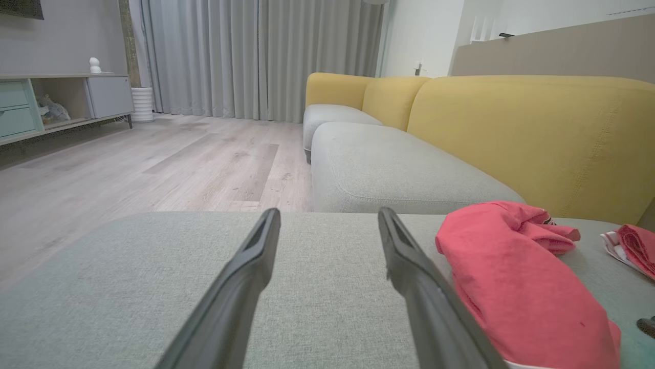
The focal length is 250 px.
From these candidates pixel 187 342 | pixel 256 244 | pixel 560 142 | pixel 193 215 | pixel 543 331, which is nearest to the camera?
pixel 187 342

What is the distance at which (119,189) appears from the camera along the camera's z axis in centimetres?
121.6

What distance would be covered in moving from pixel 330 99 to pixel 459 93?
173.9 cm

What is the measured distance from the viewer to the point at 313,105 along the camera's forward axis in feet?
7.85

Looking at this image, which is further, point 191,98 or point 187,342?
point 191,98

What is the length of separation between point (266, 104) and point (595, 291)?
3.57 metres

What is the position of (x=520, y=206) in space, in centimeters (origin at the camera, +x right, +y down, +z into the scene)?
(23.1, 1.2, 29.6)

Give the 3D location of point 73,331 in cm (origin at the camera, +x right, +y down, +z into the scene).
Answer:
(-21.4, 11.4, 19.7)

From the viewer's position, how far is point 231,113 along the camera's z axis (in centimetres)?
336.4

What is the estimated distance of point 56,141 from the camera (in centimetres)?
181.2

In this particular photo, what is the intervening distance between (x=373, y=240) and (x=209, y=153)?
1835mm

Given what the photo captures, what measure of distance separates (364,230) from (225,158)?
1.65m

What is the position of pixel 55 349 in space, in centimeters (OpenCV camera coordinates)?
(-21.7, 12.1, 18.2)

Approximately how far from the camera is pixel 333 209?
63.6 cm

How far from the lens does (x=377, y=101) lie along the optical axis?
2.17m

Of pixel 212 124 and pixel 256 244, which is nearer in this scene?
pixel 256 244

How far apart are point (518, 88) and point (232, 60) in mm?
3235

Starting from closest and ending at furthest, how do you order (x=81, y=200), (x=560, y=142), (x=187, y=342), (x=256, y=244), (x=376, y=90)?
(x=187, y=342) → (x=256, y=244) → (x=560, y=142) → (x=81, y=200) → (x=376, y=90)

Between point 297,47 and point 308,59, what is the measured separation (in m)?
0.20

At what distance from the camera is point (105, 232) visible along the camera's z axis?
0.34 metres

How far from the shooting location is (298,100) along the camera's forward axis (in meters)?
3.40

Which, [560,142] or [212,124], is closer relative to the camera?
[560,142]

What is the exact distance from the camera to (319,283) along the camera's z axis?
0.864ft
